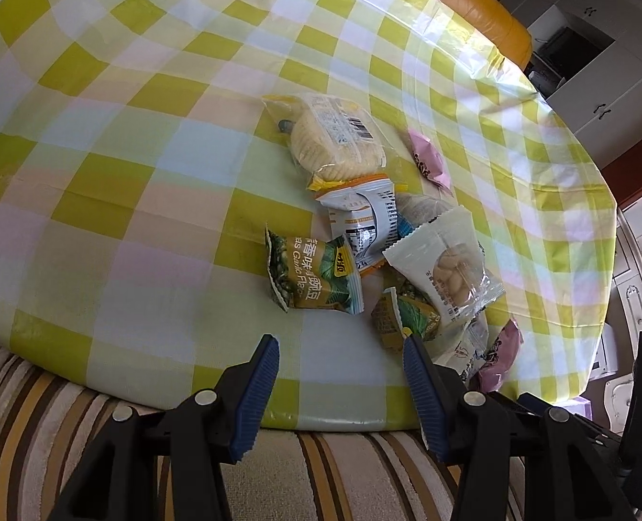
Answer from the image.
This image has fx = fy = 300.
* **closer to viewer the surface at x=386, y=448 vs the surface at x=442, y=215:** surface at x=386, y=448
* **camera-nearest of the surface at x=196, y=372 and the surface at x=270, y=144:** surface at x=196, y=372
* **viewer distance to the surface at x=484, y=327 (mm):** 194
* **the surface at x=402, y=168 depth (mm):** 282
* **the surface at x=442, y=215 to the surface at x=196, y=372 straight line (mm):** 173
